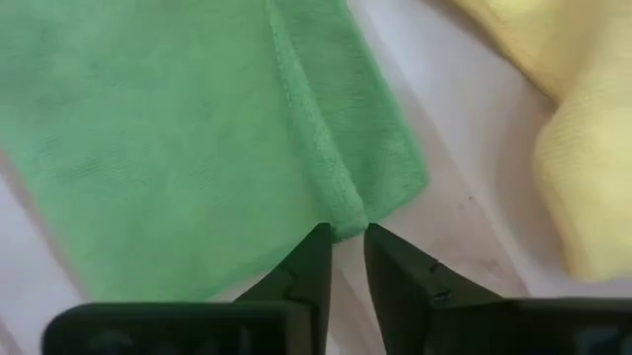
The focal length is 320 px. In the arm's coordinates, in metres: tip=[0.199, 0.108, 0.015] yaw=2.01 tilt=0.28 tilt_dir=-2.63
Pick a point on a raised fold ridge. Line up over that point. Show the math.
Raised fold ridge: at (344, 219)
Where the gripper would land: (342, 216)
Gap right in the picture ≈ 0.000 m
Gap up in the picture ≈ -0.001 m
Picture right, in the arm's axes = (cos(yaw), sin(yaw)) = (cos(2.01), sin(2.01)) = (-0.425, 0.905)
Picture up, in the arm's axes = (-sin(yaw), cos(yaw)) = (-0.905, -0.425)
Move = gap right × picture right + gap up × picture up = 0.000 × (-0.425, 0.905) + (-0.001) × (-0.905, -0.425) = (0.001, 0.000) m
Goal = tip + move = (0.199, 0.108) + (0.001, 0.000) = (0.200, 0.108) m
Length of the move = √(0.001² + 0.000²) = 0.001 m
Lined up before moving (within 0.02 m)? 0.001 < 0.02, so yes
